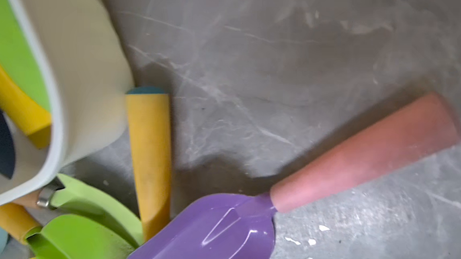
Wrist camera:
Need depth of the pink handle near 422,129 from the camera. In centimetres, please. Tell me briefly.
The pink handle near 422,129 has a depth from the camera of 12.4 cm.

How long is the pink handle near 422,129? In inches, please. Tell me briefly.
Along its longest axis, the pink handle near 422,129 measures 4.0 in.

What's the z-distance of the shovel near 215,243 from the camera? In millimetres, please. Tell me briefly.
Measured from the camera, the shovel near 215,243 is 177 mm away.

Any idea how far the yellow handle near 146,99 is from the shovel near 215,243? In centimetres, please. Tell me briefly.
Straight-line distance, the yellow handle near 146,99 to the shovel near 215,243: 9.6 cm.

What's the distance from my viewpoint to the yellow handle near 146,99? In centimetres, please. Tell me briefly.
The range from the camera to the yellow handle near 146,99 is 16.4 cm.

